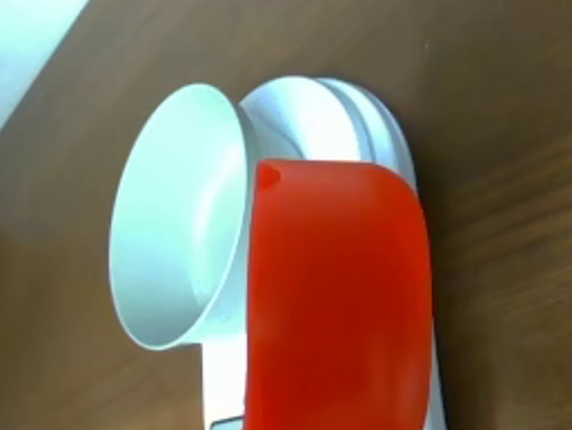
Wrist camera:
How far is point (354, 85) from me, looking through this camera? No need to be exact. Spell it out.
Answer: Thirty-eight centimetres.
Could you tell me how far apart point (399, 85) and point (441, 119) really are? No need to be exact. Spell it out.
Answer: Three centimetres.
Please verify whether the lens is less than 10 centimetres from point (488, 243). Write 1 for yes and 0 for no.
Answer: 0
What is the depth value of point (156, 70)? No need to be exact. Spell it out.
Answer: Fifty-seven centimetres.
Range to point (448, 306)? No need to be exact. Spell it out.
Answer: Thirty centimetres.
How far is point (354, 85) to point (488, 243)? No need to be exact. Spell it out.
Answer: Twelve centimetres.
